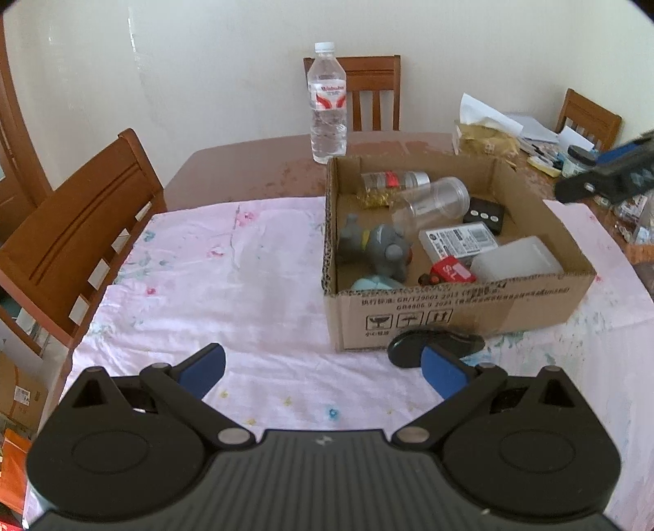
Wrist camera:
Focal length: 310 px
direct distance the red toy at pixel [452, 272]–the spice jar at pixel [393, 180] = 15.3cm
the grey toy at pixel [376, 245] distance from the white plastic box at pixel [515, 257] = 13.6cm
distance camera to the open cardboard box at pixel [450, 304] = 21.1cm
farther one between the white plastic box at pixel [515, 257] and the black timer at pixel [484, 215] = the black timer
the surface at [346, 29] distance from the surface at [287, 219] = 103.1cm
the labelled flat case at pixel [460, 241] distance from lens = 30.3cm
